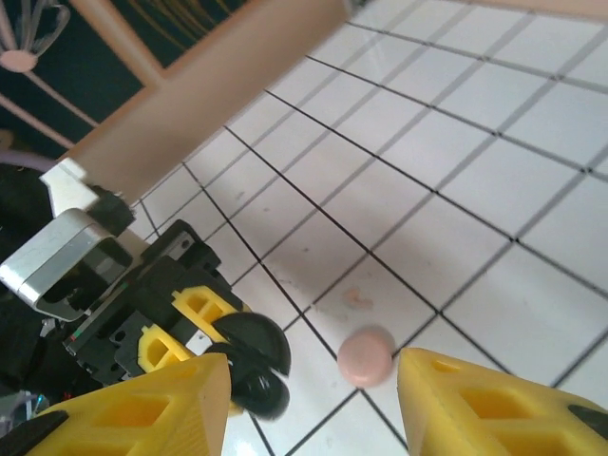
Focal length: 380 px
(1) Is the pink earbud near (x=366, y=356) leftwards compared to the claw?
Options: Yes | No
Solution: No
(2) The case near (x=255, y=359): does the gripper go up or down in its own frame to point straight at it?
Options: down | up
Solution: down
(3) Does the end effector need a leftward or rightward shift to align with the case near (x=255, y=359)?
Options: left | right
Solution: left
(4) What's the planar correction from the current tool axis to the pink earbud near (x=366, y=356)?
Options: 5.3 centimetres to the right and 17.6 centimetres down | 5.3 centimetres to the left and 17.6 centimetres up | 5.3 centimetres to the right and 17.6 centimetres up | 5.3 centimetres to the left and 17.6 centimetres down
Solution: 5.3 centimetres to the right and 17.6 centimetres down
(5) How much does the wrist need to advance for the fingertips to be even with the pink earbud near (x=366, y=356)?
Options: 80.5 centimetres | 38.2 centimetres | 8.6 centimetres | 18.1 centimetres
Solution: 18.1 centimetres
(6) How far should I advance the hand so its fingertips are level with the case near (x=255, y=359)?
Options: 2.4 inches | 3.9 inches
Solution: 2.4 inches
